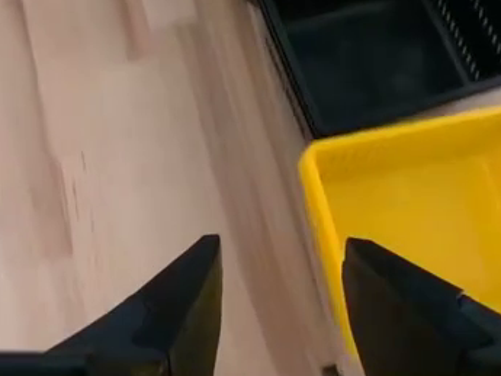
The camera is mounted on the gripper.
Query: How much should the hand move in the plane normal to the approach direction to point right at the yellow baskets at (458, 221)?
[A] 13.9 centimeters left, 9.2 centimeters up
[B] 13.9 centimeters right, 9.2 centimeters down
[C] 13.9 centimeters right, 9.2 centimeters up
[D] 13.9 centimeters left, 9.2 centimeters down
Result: [B] 13.9 centimeters right, 9.2 centimeters down
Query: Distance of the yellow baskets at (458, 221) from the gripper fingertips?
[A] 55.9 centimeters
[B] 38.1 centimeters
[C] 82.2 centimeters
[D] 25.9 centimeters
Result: [D] 25.9 centimeters
